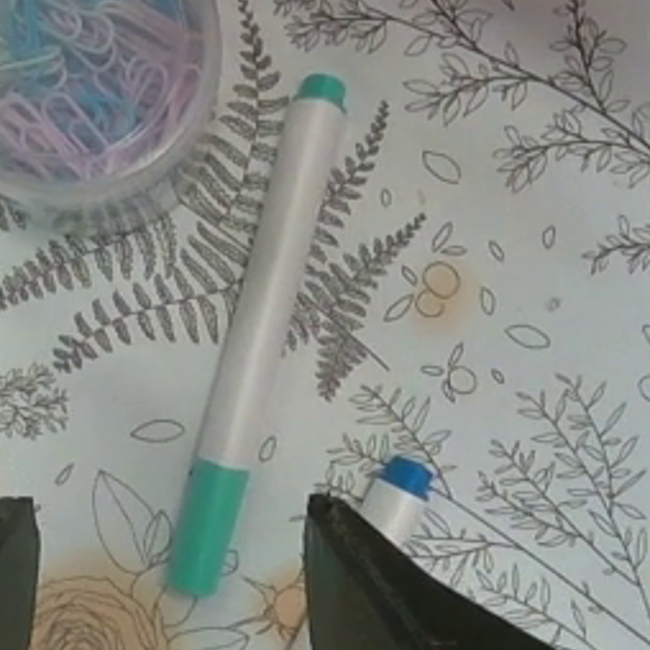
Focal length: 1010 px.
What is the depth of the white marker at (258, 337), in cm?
23.2
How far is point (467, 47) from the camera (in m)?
0.24
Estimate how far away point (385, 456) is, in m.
0.24
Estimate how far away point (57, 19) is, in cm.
20.2
